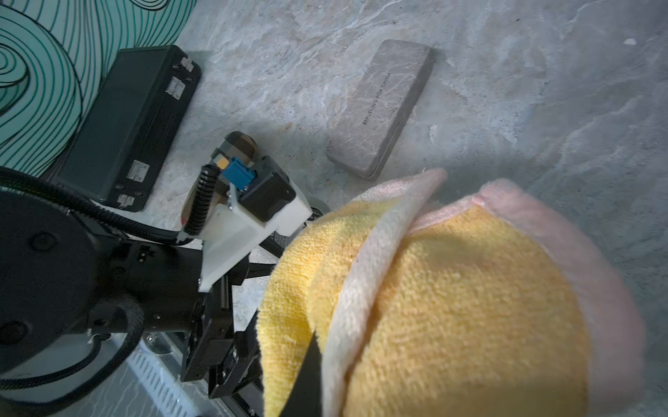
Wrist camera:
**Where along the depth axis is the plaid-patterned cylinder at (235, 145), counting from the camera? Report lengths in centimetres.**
35.1 cm from the camera.

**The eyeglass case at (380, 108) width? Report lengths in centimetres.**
I'd say 7.4 cm.

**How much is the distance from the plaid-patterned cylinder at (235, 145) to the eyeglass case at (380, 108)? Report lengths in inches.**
Around 8.6 in.

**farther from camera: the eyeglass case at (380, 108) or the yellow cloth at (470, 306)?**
The more distant is the eyeglass case.

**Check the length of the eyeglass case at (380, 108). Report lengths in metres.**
I'd guess 0.169 m.

